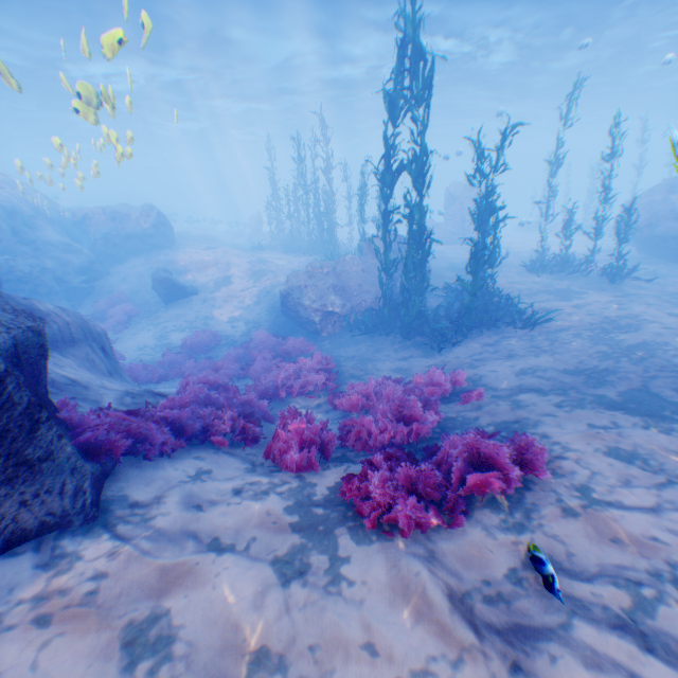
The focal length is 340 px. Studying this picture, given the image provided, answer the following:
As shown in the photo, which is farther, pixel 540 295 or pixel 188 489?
pixel 540 295

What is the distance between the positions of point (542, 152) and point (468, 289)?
272 ft

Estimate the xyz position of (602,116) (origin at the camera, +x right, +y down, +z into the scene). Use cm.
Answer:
(3305, -2800, 4256)

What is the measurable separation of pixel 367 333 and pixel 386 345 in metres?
1.33

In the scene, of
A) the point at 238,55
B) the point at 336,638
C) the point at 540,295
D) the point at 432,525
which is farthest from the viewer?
the point at 238,55

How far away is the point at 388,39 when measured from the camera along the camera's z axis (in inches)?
840

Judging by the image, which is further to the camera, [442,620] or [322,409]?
[322,409]

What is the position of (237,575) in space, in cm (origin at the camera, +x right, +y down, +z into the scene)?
(-85, 198, 284)

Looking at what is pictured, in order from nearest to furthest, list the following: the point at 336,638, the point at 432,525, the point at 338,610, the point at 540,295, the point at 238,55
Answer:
the point at 336,638, the point at 338,610, the point at 432,525, the point at 540,295, the point at 238,55

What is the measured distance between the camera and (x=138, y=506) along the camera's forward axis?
3.48m

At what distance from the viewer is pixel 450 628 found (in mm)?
2465

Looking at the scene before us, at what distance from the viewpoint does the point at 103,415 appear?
14.8 ft

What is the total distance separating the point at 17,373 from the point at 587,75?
137 feet

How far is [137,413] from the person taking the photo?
5094 millimetres

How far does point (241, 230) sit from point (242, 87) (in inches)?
576

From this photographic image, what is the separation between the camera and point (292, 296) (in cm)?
1317

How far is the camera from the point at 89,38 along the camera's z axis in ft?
65.5

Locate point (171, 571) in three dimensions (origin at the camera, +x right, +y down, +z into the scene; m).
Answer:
(-1.43, 1.98, 2.88)

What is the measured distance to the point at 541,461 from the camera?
146 inches

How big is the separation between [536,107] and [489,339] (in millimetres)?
42032

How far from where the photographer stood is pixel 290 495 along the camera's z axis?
391 centimetres

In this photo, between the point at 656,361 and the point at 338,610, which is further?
the point at 656,361

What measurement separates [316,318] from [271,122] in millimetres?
37573
